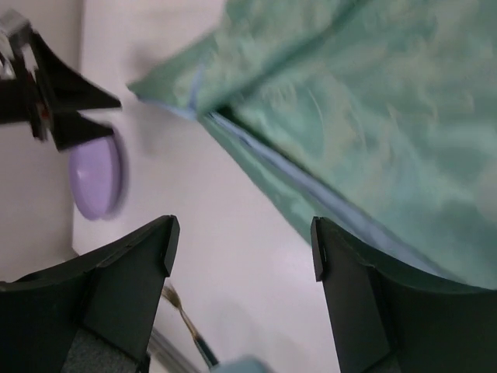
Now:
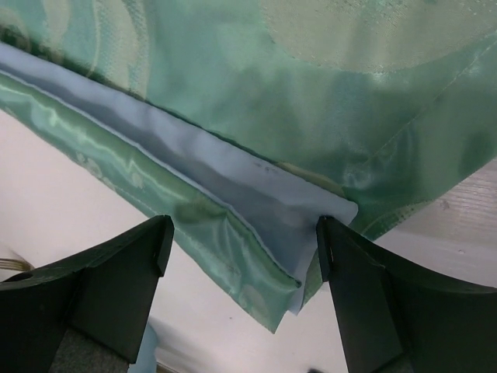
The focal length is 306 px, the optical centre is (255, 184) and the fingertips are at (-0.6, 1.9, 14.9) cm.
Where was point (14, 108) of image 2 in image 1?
[282, 197]
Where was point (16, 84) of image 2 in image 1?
[293, 184]
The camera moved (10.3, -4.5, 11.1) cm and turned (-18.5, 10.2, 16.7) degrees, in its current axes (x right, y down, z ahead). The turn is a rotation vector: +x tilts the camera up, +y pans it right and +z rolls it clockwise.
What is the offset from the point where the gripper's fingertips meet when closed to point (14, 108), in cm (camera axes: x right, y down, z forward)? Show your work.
Same point in image 1: (282, 197)
Lens distortion: small
With the camera's turn undone = (282, 197) rotated by (18.5, -10.2, -16.7) degrees = (215, 96)
Parallax in x = 215 − 14 = 201 px
Pixels from centre = 215 − 255 = -40 px
Depth = (focal length × move right − pixels from centre × move ahead) ÷ parallax = (306 × 10.3 − (-40) × 11.1) ÷ 201 = (3151.8 − (-444)) ÷ 201 = 3595.8 ÷ 201 = 17.9 cm
Right of the camera ≈ -14.3 cm
Down from the camera ≈ -4.5 cm
Offset = (right, down, depth) − fingertips = (-14.3, -4.5, 17.9) − (-0.6, 1.9, 14.9) = (-13.7, -6.4, 3.0) cm
Between the fingers? no
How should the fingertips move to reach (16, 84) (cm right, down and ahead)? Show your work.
Same point in image 1: (293, 184)
Lens distortion: small
With the camera's turn undone = (293, 184) rotated by (18.5, -10.2, -16.7) degrees = (223, 79)
Parallax in x = 223 − 16 = 207 px
Pixels from centre = 223 − 255 = -32 px
Depth = (focal length × move right − pixels from centre × move ahead) ÷ parallax = (306 × 10.3 − (-32) × 11.1) ÷ 207 = (3151.8 − (-355.2)) ÷ 207 = 3507 ÷ 207 = 16.9 cm
Right of the camera ≈ -13.4 cm
Down from the camera ≈ -5.6 cm
Offset = (right, down, depth) − fingertips = (-13.4, -5.6, 16.9) − (-0.6, 1.9, 14.9) = (-12.8, -7.5, 2.0) cm
Between the fingers? no
